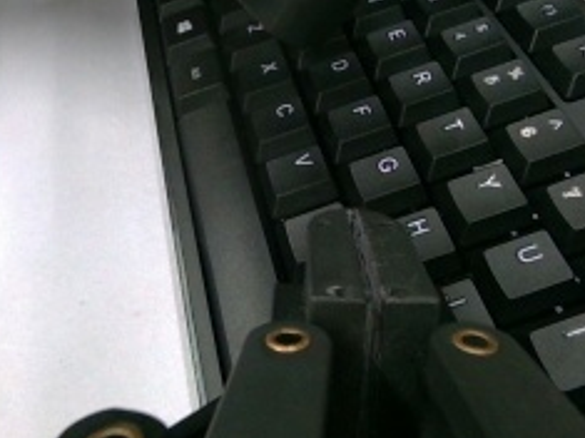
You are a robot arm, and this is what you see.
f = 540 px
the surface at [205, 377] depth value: 10.0 centimeters
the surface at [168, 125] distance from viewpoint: 16.0 centimeters
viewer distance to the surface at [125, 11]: 22.0 centimeters
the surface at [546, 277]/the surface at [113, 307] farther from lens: the surface at [113, 307]
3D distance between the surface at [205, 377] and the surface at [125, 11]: 17.3 centimeters
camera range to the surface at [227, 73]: 16.7 centimeters
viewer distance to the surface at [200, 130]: 15.3 centimeters
